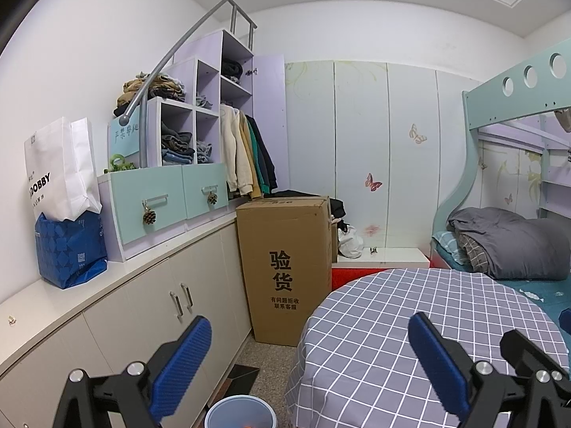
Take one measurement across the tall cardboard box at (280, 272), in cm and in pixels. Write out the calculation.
Real size ≈ 45.8 cm
Edges: (244, 274), (331, 270)
Size in the image = √((331 − 244)² + (274 − 270)²) = 87 px
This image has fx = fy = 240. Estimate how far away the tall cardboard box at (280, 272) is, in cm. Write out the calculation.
Depth = focal length × real size / size in the image = 240 × 45.8 / 87 = 126.3 cm
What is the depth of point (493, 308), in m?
0.43
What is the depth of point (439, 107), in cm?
140.8
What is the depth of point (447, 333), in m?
0.38
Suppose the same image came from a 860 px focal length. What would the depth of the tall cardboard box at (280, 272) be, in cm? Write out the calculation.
Depth = focal length × real size / size in the image = 860 × 45.8 / 87 = 452.7 cm
